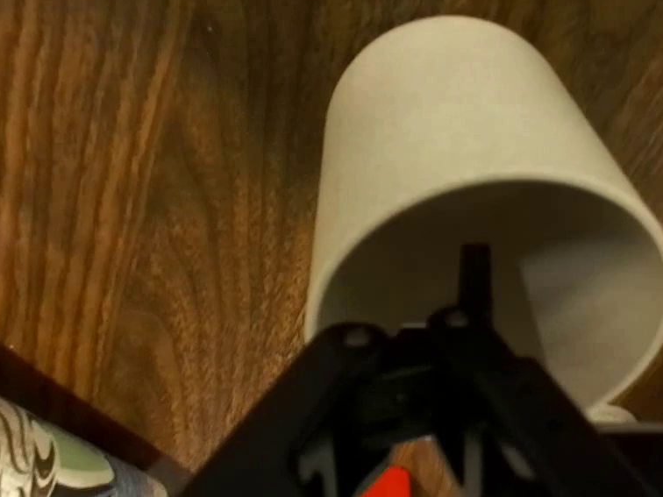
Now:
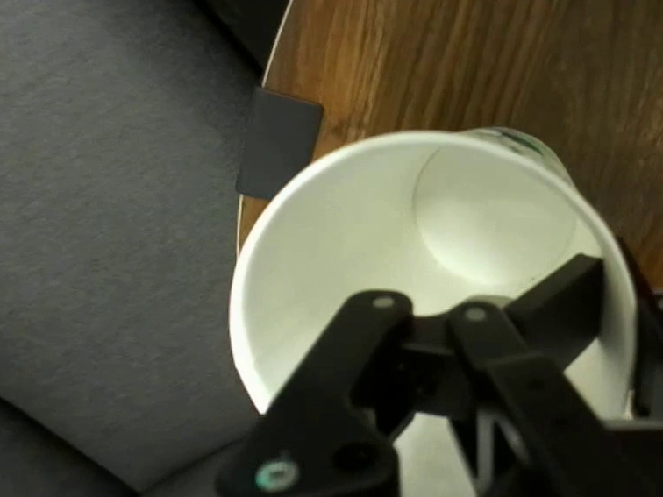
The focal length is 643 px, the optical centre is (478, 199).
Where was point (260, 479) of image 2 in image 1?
on the gripper
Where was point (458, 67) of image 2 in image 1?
[17, 268]
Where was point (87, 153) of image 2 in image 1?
out of view
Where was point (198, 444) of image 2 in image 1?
hidden
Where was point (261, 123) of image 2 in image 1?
out of view
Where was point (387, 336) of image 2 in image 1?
on the gripper
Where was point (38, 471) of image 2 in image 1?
out of view
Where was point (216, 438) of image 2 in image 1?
hidden
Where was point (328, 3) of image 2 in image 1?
out of view
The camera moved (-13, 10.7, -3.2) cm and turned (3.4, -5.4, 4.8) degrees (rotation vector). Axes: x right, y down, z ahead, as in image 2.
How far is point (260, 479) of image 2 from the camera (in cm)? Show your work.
Match in image 1: it moves with the camera, so can't triangulate
Depth: about 8.2 cm
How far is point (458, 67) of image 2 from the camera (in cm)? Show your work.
Match in image 1: (17, 268)
Lens distortion: small
With the camera's turn undone = (17, 268) rotated by (-3.4, 5.4, -4.8) degrees = (108, 336)
Shift in x = 108 - 458 = -350 px
Pixels from centre = 108 - 478 = -370 px
Depth = (focal length * move right - pixels from centre * move ahead) / shift = (643 * (-13) - (-370) * (-3.2)) / (-350) = (-8359 - 1184) / (-350) = -9543 / (-350) = 27.3 cm
